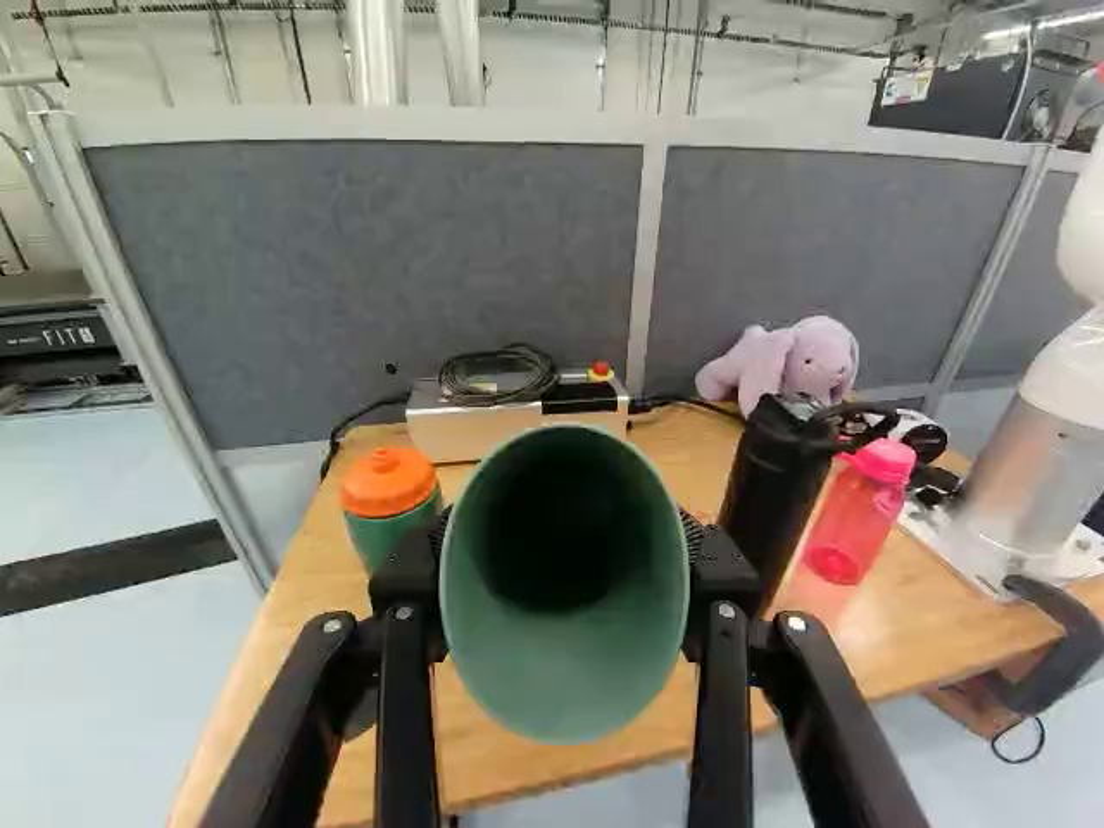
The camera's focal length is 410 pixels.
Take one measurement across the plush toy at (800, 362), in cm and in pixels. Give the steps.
Physical size ≈ 29.8 cm
Opposite edges: (696, 377), (859, 355)
Size in the image = √((859 - 696)² + (377 - 355)²) = 164 px
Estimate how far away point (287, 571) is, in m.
0.490
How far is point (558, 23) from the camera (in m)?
4.646
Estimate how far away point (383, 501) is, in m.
0.303
